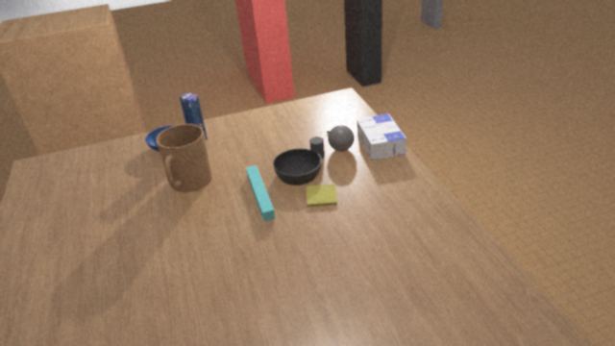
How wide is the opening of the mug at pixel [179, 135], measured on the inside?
0.084m
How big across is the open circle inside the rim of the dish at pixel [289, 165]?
0.093m
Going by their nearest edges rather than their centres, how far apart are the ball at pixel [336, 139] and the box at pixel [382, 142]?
0.019m
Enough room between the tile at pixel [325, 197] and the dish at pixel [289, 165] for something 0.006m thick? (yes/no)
yes
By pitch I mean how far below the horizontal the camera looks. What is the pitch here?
35 deg
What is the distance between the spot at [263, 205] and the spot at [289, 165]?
0.152m
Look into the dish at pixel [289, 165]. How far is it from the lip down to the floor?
0.027m
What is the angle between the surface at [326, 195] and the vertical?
90 deg
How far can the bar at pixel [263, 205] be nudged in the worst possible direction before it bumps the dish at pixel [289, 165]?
0.030m
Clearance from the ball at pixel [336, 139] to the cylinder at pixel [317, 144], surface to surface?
0.012m
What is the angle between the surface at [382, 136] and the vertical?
89 deg
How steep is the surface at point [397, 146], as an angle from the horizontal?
90 deg
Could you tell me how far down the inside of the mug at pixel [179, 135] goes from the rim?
0.102m
